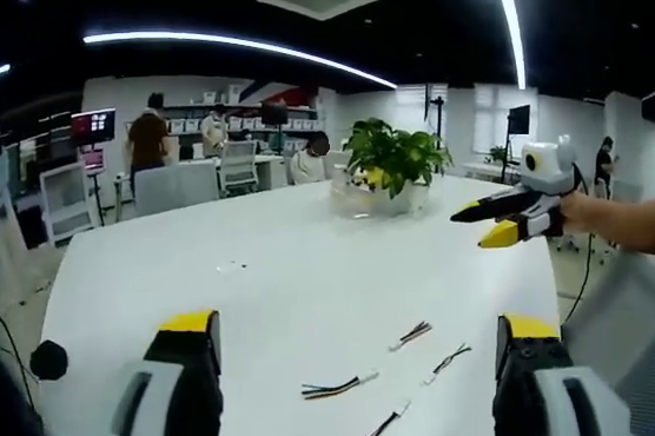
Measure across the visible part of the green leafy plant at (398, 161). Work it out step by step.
Physical size ~ 31.7 cm
Edges: (344, 146), (431, 171)
Size in pixels = sqrt((431 - 344)**2 + (171 - 146)**2) = 91 px
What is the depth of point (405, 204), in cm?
83.6
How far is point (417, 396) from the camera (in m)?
0.206
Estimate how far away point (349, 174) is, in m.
0.958
